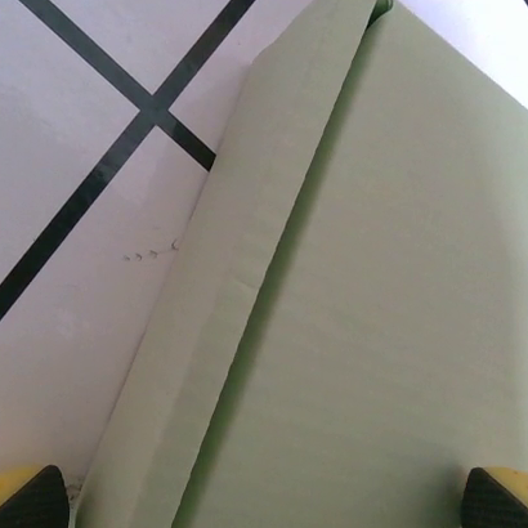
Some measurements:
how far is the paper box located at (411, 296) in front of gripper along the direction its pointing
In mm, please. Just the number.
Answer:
9
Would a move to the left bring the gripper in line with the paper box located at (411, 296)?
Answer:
No
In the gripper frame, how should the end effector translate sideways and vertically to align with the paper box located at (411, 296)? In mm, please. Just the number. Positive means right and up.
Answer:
25, 35
